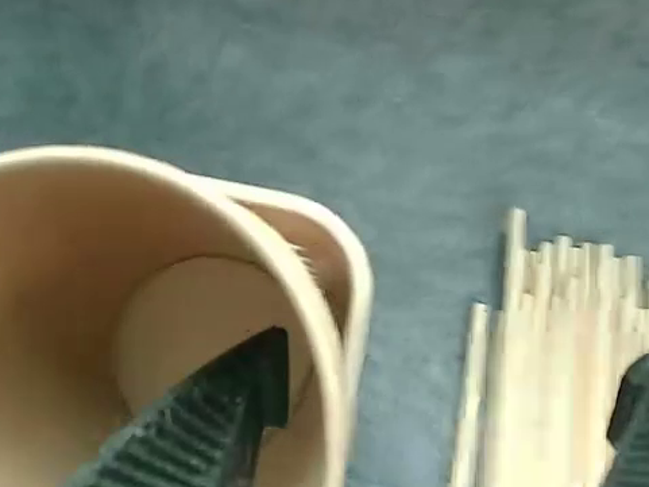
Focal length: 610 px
Question: Straight-line distance, the wooden chopsticks at (571, 332) to point (561, 61)? (in centimetres) Reply in plain English.
Answer: It's about 12.5 centimeters.

Question: In terms of distance from the camera, does point (138, 50) exceed the wooden chopsticks at (571, 332)? (Y/N)
Answer: Y

Question: hey which is further back, point (26, 7) or point (390, 333)
Reply in plain English.
Answer: Point (26, 7) is farther.

